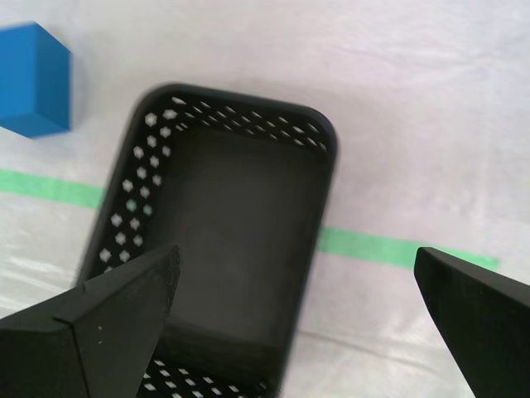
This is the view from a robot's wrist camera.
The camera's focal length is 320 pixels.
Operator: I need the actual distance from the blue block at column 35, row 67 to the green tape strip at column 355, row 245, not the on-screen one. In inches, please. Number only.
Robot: 11.0
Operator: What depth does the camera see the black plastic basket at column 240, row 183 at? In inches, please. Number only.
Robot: 9.7
